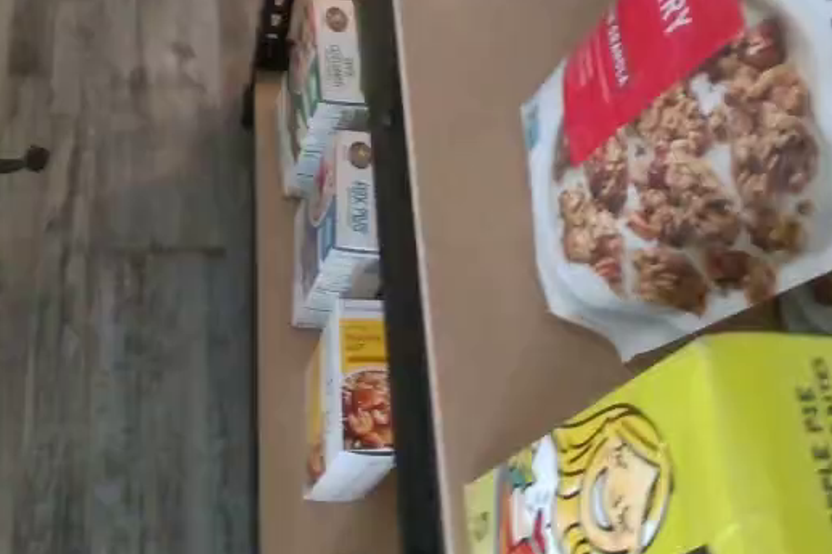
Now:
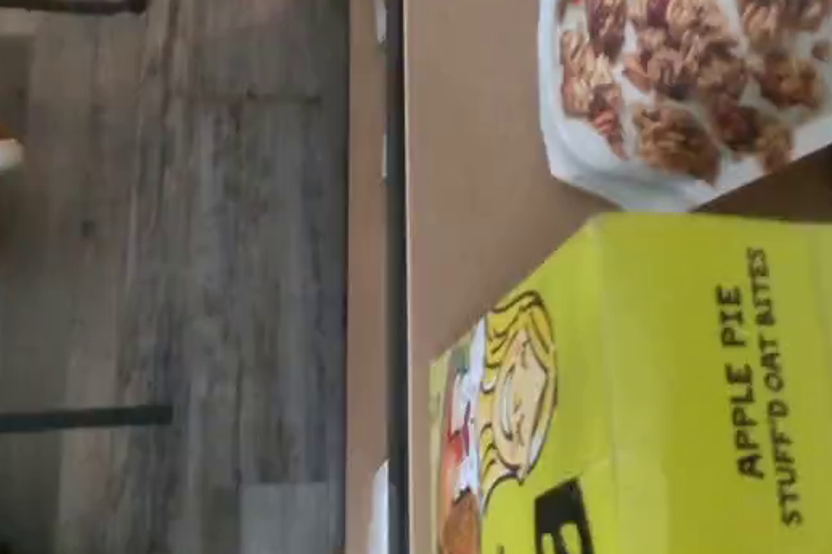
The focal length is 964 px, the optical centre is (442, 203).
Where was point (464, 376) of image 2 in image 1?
[528, 489]
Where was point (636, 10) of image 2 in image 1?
[637, 175]
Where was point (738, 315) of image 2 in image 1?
[814, 408]
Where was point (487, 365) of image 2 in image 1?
[563, 474]
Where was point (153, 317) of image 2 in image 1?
[51, 482]
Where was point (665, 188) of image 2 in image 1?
[657, 320]
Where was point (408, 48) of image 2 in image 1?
[418, 206]
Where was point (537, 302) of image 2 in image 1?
[631, 412]
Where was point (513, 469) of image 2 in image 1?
out of view
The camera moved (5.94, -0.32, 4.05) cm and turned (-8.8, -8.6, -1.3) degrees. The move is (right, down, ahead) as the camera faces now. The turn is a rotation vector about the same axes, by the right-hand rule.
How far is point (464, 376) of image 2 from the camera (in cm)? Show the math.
Match in image 1: (528, 489)
Lens distortion: small
With the camera's turn undone = (528, 489) rotated by (8.8, 8.6, 1.3) degrees = (667, 342)
Disparity in x = 667 - 464 = 203 px
Pixels from centre = 667 - 442 = 225 px
Depth = (focal length * move right - pixels from centre * move ahead) / disparity = (964 * 5.94 - 225 * 4.05) / 203 = (5726.16 - 911.25) / 203 = 4814.91 / 203 = 23.7 cm
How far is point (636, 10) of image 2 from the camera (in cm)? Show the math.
Match in image 1: (637, 175)
Lens distortion: small
With the camera's turn undone = (637, 175) rotated by (8.8, 8.6, 1.3) degrees = (801, 27)
Disparity in x = 801 - 636 = 165 px
Pixels from centre = 801 - 442 = 359 px
Depth = (focal length * move right - pixels from centre * move ahead) / disparity = (964 * 5.94 - 359 * 4.05) / 165 = (5726.16 - 1453.95) / 165 = 4272.21 / 165 = 25.9 cm
